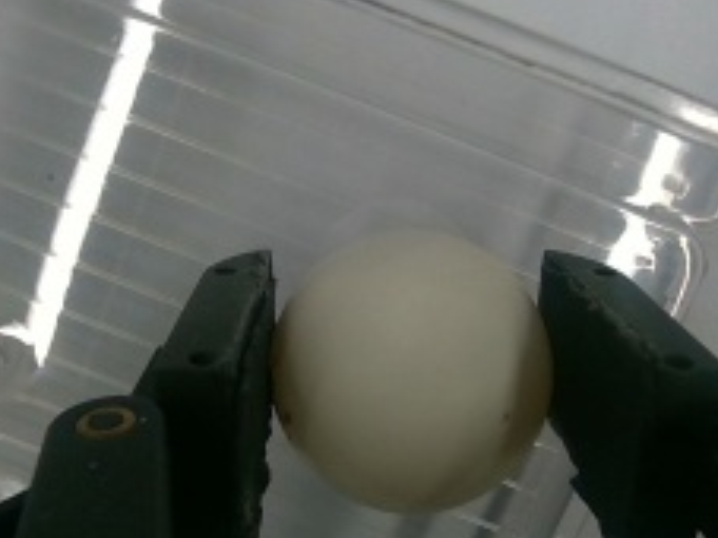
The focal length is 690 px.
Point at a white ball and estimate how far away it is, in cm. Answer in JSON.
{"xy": [412, 365], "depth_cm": 7.6}
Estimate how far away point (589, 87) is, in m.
0.137
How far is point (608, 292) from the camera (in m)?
0.088
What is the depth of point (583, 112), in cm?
13.8
